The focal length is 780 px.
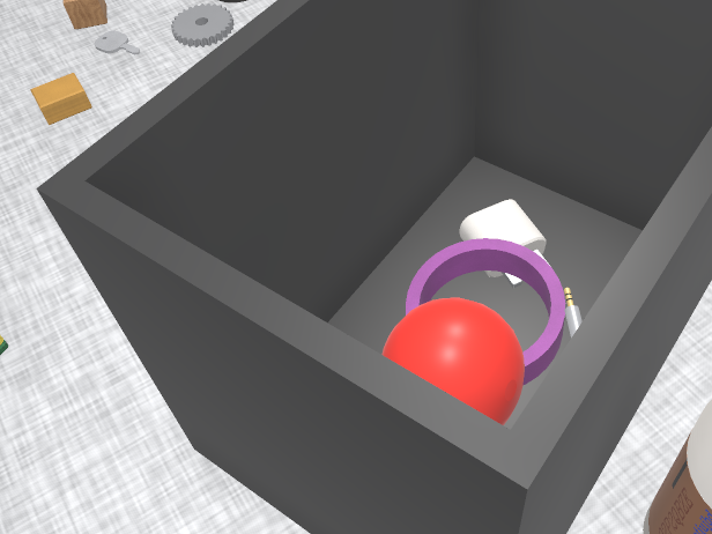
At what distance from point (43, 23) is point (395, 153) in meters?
0.438

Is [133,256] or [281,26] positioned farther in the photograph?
[281,26]

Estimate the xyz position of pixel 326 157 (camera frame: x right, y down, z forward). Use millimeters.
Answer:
(-15, -57, 413)

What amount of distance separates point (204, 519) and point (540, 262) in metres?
0.240

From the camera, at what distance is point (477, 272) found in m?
0.515

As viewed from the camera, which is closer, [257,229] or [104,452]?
[257,229]

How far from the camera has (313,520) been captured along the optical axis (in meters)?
0.394

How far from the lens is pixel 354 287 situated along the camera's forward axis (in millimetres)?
511

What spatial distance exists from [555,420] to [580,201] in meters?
0.356

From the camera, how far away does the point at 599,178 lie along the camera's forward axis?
51.6cm

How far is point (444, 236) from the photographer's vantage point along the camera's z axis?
53.6 centimetres

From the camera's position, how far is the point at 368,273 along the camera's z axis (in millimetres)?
519

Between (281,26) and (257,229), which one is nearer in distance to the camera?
(281,26)

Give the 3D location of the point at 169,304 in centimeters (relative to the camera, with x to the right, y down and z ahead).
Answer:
(-6.7, 1.3, 28.6)

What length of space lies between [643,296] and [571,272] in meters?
0.279

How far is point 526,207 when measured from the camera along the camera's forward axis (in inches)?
21.47

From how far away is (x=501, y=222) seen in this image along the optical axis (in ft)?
1.663
